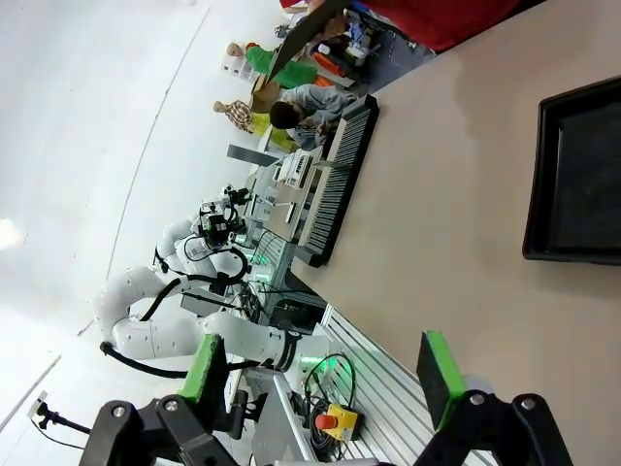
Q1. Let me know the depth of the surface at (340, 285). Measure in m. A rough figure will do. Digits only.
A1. 0.79

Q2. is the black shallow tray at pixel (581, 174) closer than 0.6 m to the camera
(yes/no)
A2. yes

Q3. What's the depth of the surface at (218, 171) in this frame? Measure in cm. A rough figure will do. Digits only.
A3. 502

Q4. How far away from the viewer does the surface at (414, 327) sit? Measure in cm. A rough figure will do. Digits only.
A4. 49

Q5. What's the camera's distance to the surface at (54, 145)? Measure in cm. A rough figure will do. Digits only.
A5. 405

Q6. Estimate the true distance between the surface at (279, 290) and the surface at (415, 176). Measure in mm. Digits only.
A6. 1607

